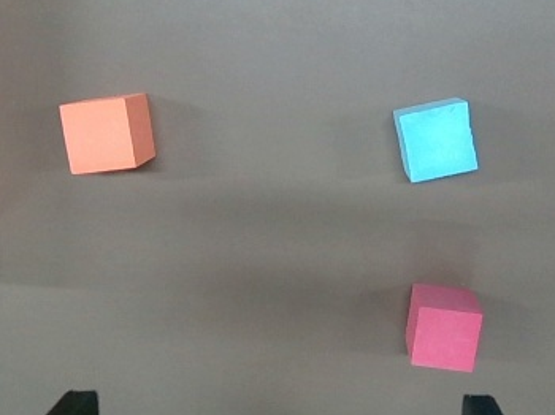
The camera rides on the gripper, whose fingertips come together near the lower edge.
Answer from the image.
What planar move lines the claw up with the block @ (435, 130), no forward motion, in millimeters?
106 to the right and 69 up
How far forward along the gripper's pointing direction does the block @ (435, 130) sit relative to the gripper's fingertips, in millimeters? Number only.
366
